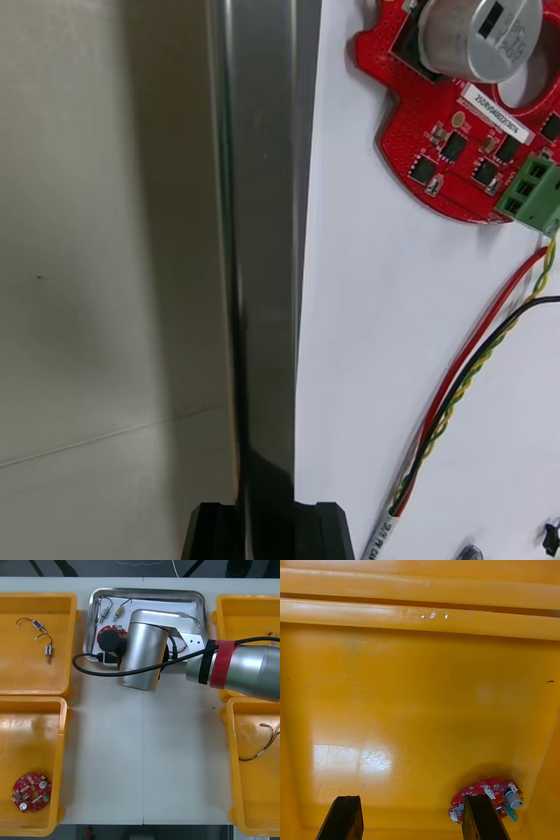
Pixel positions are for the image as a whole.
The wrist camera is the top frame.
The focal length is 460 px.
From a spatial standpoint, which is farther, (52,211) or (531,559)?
(531,559)

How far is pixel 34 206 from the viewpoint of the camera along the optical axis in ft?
0.30

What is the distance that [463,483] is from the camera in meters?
0.19

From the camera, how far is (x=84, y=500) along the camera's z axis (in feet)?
0.39

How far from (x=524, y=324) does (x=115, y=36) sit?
0.16m

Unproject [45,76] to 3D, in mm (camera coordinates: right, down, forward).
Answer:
(-43, -38, 84)

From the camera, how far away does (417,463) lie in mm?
168

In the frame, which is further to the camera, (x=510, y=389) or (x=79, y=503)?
(x=510, y=389)

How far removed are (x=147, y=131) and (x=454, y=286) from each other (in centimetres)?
10.2

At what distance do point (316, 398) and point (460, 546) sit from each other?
0.429 feet

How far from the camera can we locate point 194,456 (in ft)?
0.42

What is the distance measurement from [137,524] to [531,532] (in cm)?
20.7

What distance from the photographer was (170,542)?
0.14 m

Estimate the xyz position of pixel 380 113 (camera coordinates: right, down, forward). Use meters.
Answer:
(0.025, -0.041, 0.115)

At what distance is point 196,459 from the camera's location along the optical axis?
129 mm

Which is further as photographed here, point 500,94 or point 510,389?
point 510,389

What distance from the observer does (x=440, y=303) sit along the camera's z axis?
5.74 inches

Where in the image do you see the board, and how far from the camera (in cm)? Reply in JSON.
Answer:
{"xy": [468, 70], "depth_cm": 10.1}
